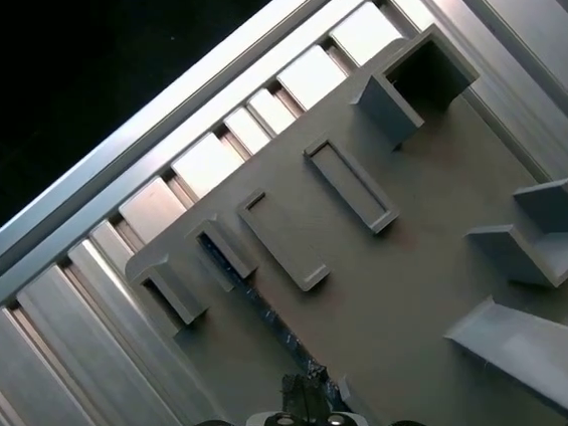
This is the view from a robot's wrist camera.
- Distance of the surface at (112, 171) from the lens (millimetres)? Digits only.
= 228
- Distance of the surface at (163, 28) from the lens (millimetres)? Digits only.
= 1074
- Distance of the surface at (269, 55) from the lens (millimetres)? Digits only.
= 231
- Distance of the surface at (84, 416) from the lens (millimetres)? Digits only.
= 219
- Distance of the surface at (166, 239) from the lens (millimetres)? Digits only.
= 219
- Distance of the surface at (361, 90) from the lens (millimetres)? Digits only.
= 223
